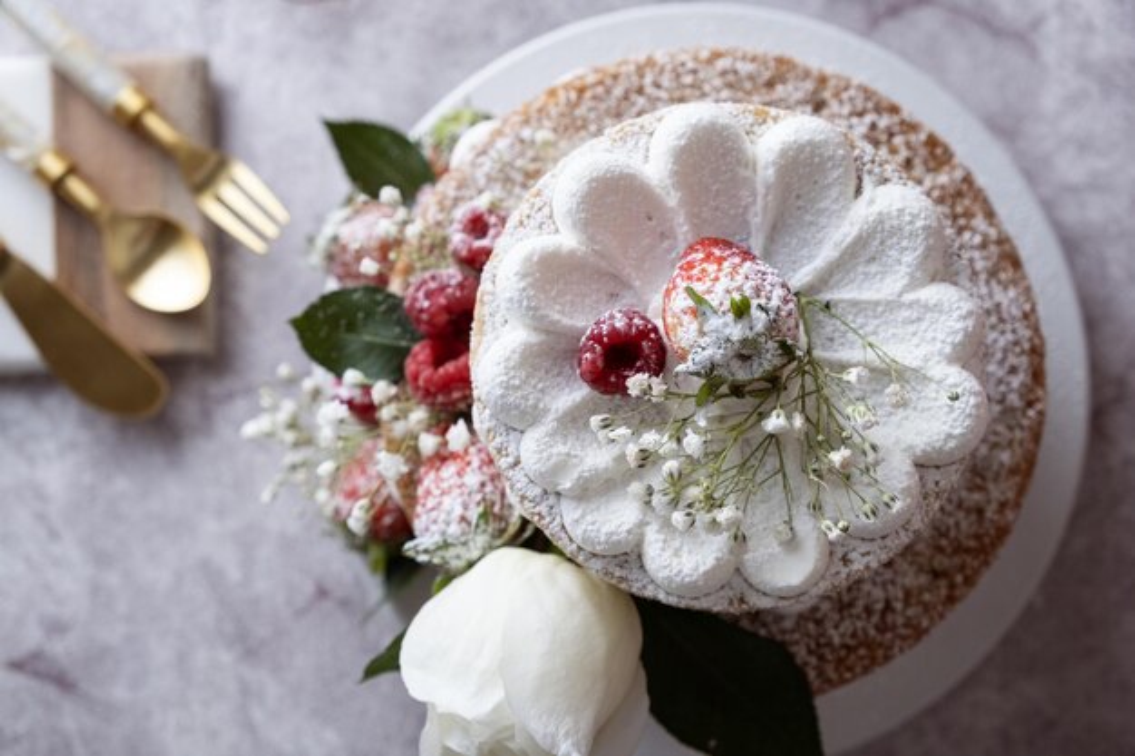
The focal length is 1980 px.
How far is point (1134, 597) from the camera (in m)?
0.74
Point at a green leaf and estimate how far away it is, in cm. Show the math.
Location: (358, 332)
Edge pixels: (292, 321), (416, 341)
Size in the image = sqrt((416 - 292)^2 + (341 - 321)^2) = 126 px
Real size: about 4.1 cm
Depth = focal length * real size / size in the image = 1980 * 4.1 / 126 = 64.4 cm
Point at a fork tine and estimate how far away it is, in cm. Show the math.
Location: (231, 223)
Edge pixels: (198, 196), (267, 251)
Size in the image = sqrt((267 - 198)^2 + (251 - 196)^2) = 88 px
Real size: about 3.3 cm
Depth = focal length * real size / size in the image = 1980 * 3.3 / 88 = 74.2 cm
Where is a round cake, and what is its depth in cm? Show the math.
Location: (882, 285)
Edge pixels: (561, 84), (963, 595)
Size in the image = sqrt((963 - 561)^2 + (595 - 84)^2) = 650 px
Real size: about 18.5 cm
Depth = focal length * real size / size in the image = 1980 * 18.5 / 650 = 56.4 cm
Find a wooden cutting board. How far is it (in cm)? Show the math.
Location: (136, 193)
Edge pixels: (133, 58), (136, 345)
Size in the image = sqrt((136 - 133)^2 + (345 - 58)^2) = 287 px
Real size: about 11.0 cm
Depth = focal length * real size / size in the image = 1980 * 11.0 / 287 = 75.9 cm
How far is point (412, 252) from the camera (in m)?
0.63
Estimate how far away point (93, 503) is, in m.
0.78
